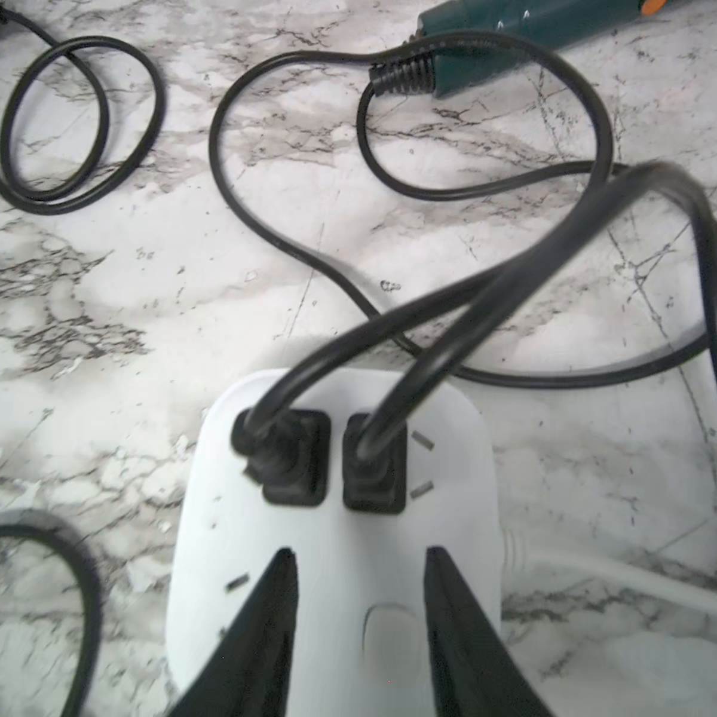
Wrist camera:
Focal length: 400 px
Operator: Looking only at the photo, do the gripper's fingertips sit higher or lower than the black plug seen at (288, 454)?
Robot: lower
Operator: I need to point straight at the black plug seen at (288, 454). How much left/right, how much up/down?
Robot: 2.1 cm left, 1.6 cm up
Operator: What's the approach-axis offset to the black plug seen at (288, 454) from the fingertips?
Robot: 2.2 cm
